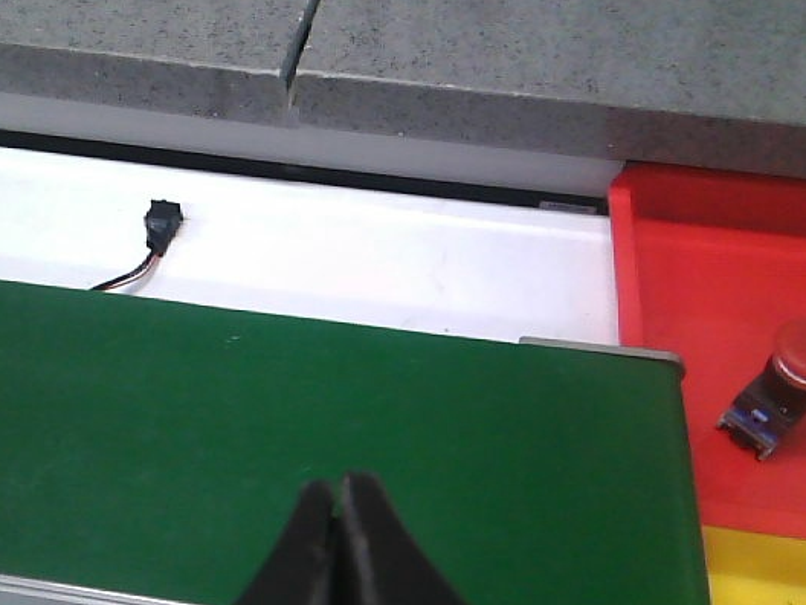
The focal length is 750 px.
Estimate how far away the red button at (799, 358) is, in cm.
36.9
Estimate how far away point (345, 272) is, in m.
0.490
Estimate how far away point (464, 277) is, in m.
0.487
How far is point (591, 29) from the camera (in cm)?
49.1
